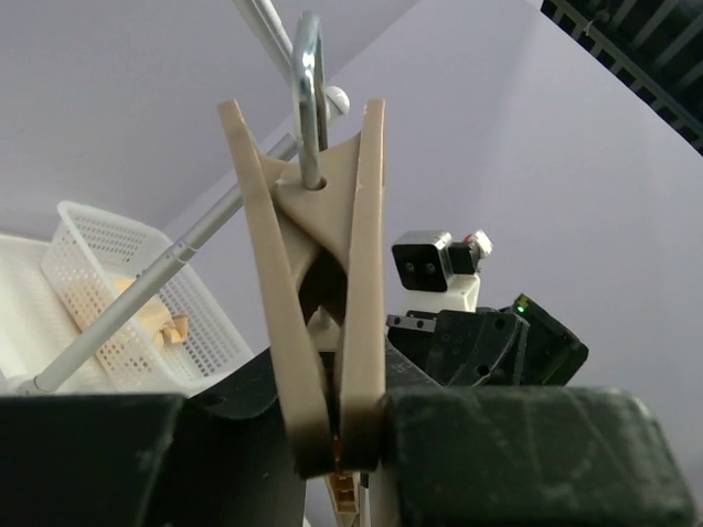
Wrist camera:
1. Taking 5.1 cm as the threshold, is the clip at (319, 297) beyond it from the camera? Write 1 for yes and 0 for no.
1
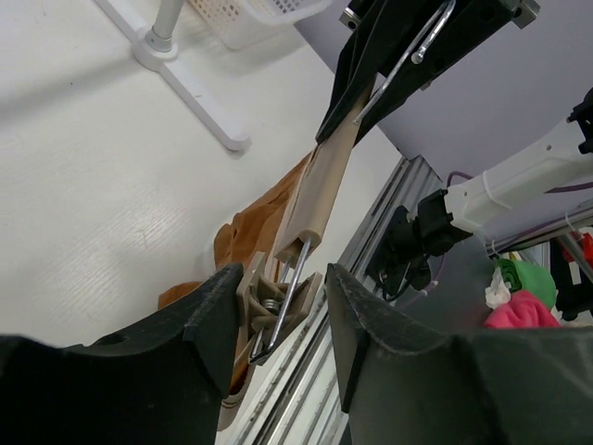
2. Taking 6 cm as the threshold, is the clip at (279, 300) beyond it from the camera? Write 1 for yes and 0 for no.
1
